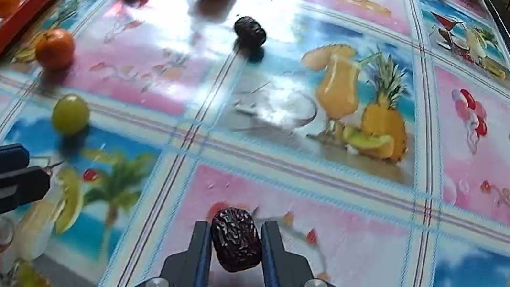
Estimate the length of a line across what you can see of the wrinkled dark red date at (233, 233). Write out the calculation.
True span ≈ 2.7 cm
Endpoints: (225, 207), (245, 270)
Span in the image = √((245 − 225)² + (270 − 207)²) = 66 px
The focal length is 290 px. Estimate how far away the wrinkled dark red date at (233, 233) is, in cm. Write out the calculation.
Depth = focal length × true span ÷ span in the image = 290 × 2.7 ÷ 66 = 11.9 cm
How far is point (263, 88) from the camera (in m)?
0.180
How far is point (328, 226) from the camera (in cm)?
14.0
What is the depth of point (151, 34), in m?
0.205
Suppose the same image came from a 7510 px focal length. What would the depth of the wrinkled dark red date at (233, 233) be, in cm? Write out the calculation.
Depth = focal length × true span ÷ span in the image = 7510 × 2.7 ÷ 66 = 307.2 cm
